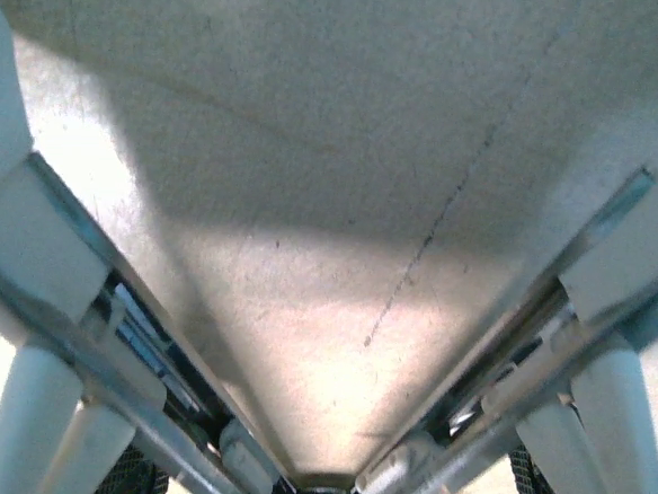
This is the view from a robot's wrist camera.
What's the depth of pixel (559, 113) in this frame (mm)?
Around 63 millimetres.
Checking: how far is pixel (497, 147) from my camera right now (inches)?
It's roughly 2.6 inches from the lens.
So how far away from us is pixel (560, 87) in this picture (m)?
Pixel (560, 87) sits about 0.060 metres away.
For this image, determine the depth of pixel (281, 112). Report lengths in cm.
It's 6.3 centimetres away.
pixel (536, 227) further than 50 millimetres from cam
yes
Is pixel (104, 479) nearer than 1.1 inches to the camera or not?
no
